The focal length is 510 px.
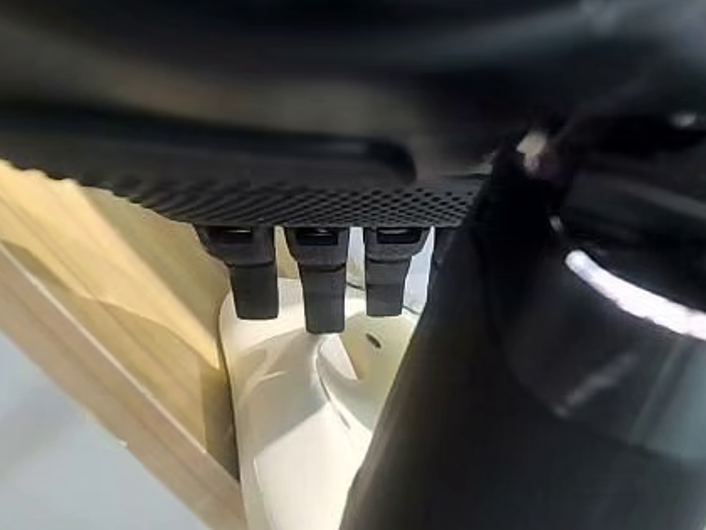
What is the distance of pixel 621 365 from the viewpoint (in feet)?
0.17

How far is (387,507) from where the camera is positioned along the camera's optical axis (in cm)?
6.8

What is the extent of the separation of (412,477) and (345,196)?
4.3cm

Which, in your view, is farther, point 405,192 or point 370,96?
point 405,192

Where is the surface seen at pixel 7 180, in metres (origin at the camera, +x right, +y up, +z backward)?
(-0.101, 0.024, -0.157)

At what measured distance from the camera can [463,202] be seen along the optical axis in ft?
0.27

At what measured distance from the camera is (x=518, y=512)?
0.187 ft

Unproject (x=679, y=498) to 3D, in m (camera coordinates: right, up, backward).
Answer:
(0.037, -0.026, -0.055)

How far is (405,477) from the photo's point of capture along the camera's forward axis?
0.07 meters

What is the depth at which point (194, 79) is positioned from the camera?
2.18 inches

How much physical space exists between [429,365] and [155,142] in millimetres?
43

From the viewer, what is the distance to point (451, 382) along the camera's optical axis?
0.197 ft

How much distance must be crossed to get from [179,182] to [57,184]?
12.0 cm

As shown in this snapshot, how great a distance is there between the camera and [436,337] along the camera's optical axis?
6.3 cm

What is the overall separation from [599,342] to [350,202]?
0.152ft

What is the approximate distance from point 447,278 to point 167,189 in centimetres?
4.3

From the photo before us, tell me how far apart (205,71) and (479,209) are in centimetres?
3.4

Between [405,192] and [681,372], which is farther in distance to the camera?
[405,192]

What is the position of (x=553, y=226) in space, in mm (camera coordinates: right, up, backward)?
(21, 4, -54)

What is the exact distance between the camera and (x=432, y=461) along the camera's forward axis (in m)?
0.06
